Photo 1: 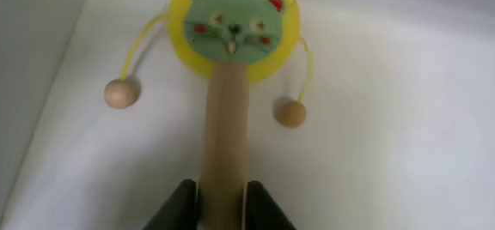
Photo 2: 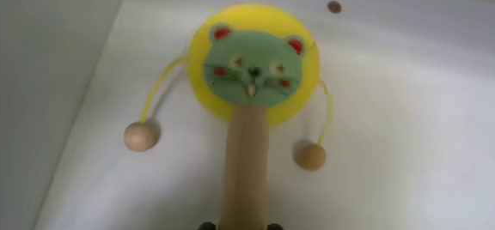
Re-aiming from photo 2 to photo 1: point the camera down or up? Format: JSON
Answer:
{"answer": "down"}
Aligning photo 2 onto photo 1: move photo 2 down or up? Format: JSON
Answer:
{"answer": "up"}
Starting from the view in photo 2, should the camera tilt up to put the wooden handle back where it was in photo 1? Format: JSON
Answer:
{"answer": "no"}
